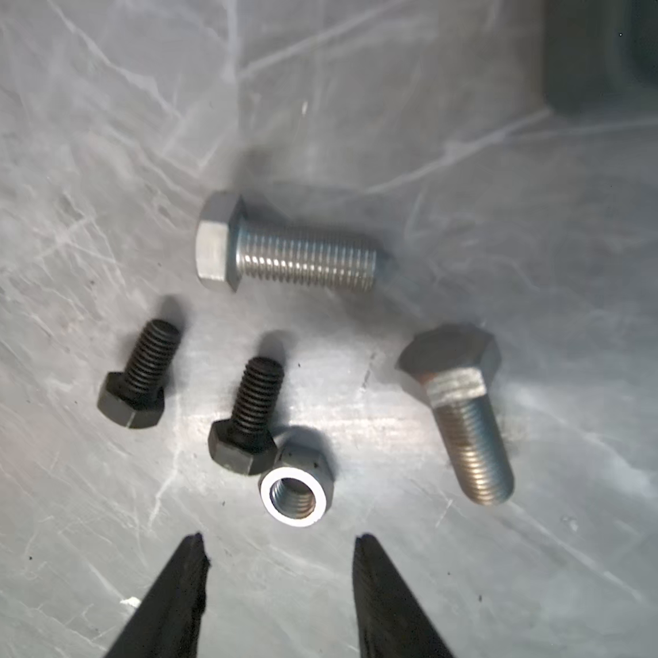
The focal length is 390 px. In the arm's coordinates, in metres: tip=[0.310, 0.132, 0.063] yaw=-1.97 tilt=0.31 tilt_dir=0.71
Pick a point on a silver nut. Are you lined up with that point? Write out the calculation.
Silver nut: pixel (295, 495)
Where the gripper would land: (312, 443)
Offset right in the image ≈ -0.005 m
Offset up in the image ≈ -0.019 m
Image right, in the arm's axes = (cos(yaw), sin(yaw)) = (cos(-1.97), sin(-1.97)) = (-0.389, -0.921)
Image up, in the arm's axes = (-sin(yaw), cos(yaw)) = (0.921, -0.389)
Move = offset right × image right + offset up × image up = -0.005 × (-0.389, -0.921) + (-0.019) × (0.921, -0.389) = (-0.016, 0.012) m
Target = tip + move = (0.310, 0.132) + (-0.016, 0.012) = (0.294, 0.144) m
Distance to move = √((-0.016)² + 0.012²) = 0.02000 m
Lined up (within 0.02 m)? 0.02000 ≥ 0.02, so no
